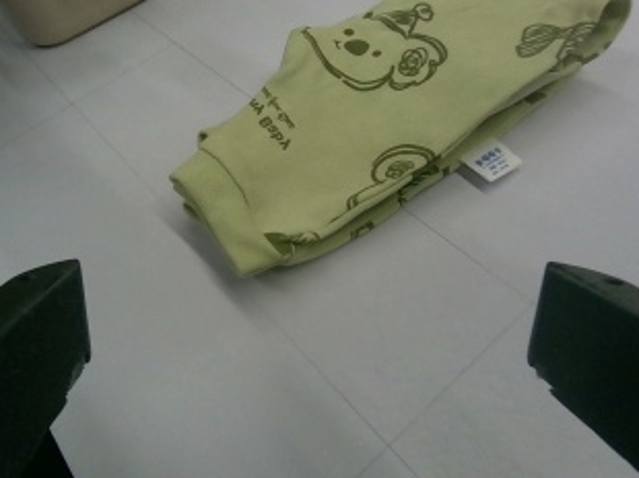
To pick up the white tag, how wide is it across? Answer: 0.8 in
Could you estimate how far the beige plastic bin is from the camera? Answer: 13.7 in
